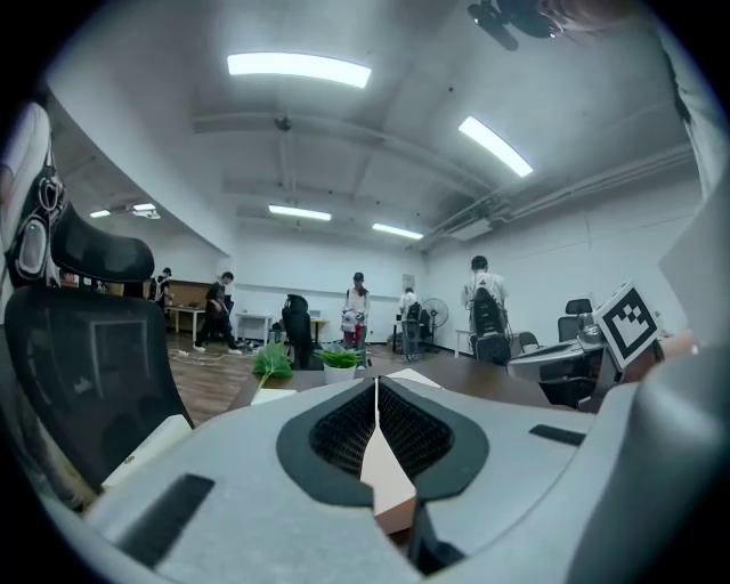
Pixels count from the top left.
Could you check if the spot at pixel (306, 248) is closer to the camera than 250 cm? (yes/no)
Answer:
No.
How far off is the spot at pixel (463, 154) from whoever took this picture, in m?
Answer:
~2.161 m.
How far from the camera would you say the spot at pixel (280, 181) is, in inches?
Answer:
~114.1 in.
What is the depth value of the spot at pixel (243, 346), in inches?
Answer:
~123.5 in.
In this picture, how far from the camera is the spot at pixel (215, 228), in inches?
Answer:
~106.9 in.
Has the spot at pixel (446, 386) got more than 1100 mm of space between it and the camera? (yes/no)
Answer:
No.
